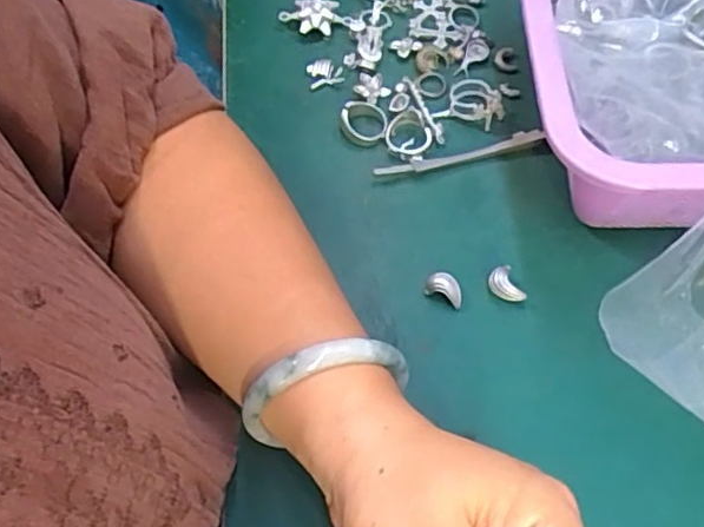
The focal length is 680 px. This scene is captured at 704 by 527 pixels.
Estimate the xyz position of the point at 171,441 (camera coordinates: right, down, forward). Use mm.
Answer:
(-61, 60, 227)

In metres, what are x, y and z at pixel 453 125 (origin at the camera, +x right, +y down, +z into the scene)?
(0.058, -0.079, 0.390)

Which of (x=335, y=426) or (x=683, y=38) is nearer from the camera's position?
(x=335, y=426)

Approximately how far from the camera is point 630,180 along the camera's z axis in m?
0.270

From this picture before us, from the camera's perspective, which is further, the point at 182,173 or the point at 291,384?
the point at 182,173

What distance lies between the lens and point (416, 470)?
0.696ft

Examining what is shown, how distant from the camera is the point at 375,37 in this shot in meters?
0.423

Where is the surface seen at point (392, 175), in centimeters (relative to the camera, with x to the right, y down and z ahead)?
(2.2, -4.8, 37.2)

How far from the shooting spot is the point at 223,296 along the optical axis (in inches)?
10.77

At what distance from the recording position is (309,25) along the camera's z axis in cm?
42.4

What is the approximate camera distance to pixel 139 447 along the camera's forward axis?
21.3 cm

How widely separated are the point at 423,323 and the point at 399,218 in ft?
0.203

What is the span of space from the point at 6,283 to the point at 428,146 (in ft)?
0.803

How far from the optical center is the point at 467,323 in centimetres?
33.2

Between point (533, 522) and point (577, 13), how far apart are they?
27.9cm

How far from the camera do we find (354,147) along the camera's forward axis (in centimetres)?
38.5

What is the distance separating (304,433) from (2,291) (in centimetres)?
11.0

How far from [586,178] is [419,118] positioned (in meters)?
0.135

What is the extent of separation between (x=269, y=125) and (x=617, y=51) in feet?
0.637

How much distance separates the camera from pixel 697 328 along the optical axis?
0.266m

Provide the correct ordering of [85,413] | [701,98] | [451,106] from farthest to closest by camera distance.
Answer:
[451,106]
[701,98]
[85,413]

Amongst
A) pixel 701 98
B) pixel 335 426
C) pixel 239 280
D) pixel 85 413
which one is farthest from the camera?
pixel 701 98

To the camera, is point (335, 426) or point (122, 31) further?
point (122, 31)
